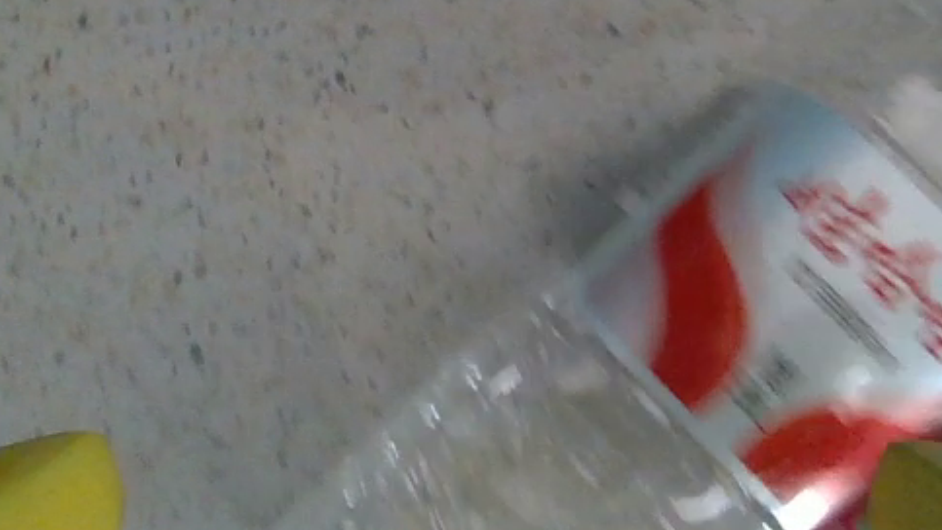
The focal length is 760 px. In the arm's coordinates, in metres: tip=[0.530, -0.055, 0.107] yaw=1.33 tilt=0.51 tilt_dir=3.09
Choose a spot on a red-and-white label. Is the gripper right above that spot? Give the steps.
Red-and-white label: at (814, 299)
Where the gripper would land: (534, 356)
Offset right in the picture: about 0.044 m
Offset up in the picture: about 0.020 m
Picture right, in the arm's axes = (cos(yaw), sin(yaw)) = (cos(1.33), sin(1.33)) = (0.238, 0.971)
Picture up, in the arm's axes = (-sin(yaw), cos(yaw)) = (-0.971, 0.238)
Move = offset right * picture right + offset up * picture up = 0.044 * (0.238, 0.971) + 0.020 * (-0.971, 0.238) = (-0.009, 0.047) m
Goal = tip + move = (0.530, -0.055) + (-0.009, 0.047) = (0.521, -0.008) m
Length of the move = sqrt((-0.009)^2 + 0.047^2) = 0.048 m
Lined up (within 0.02 m)? 0.048 >= 0.02, so no
